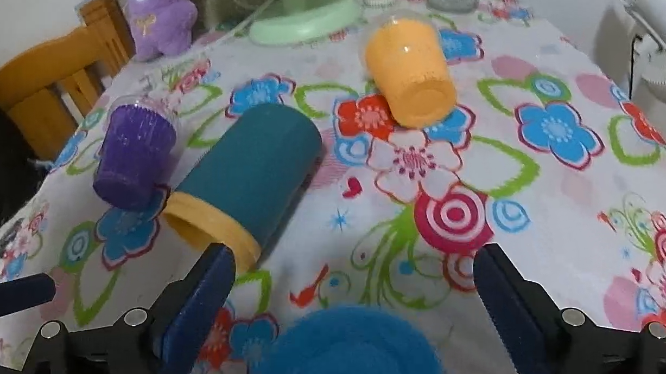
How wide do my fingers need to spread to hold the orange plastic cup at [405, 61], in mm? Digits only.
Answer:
59
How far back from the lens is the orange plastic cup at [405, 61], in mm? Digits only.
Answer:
247
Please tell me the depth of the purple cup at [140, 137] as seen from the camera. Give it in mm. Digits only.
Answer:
235
